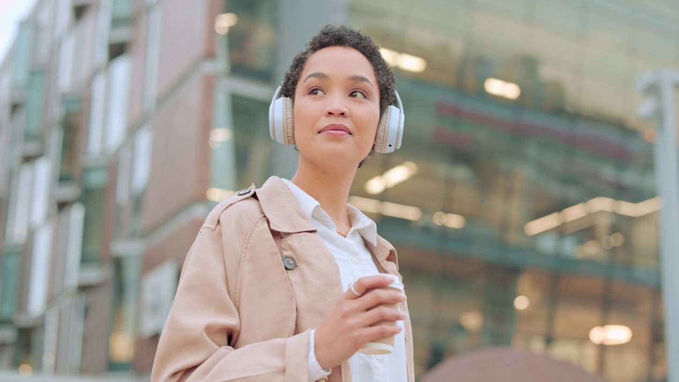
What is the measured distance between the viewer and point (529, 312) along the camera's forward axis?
19786 mm

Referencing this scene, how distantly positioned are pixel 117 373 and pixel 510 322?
31.4 feet

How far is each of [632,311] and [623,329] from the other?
1.82 ft

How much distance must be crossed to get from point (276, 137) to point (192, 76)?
15.6 m

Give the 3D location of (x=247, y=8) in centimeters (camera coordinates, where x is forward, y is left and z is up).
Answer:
(1709, 198, 392)

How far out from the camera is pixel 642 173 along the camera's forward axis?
2245cm

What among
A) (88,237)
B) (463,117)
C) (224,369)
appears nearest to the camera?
(224,369)

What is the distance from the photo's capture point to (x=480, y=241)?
19066mm

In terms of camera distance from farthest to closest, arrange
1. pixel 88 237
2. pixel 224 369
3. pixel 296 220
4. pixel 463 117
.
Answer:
pixel 88 237 > pixel 463 117 > pixel 296 220 > pixel 224 369

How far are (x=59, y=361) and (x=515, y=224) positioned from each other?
14.9m

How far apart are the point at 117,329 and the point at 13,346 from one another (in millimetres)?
14583

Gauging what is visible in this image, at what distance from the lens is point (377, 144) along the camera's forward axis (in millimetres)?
2016

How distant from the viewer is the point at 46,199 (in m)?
29.5

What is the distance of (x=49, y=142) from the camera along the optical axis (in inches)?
1184

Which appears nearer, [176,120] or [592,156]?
[176,120]

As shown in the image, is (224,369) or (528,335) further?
(528,335)

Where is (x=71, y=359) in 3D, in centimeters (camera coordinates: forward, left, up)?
(2357, 794, -498)

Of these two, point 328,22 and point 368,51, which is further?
point 328,22

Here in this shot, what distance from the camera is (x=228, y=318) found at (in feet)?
5.17

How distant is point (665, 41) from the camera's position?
936 inches

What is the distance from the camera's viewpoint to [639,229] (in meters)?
22.1

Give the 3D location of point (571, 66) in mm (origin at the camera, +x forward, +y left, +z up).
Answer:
(21538, -6280, 3364)

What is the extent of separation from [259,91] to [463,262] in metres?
6.29
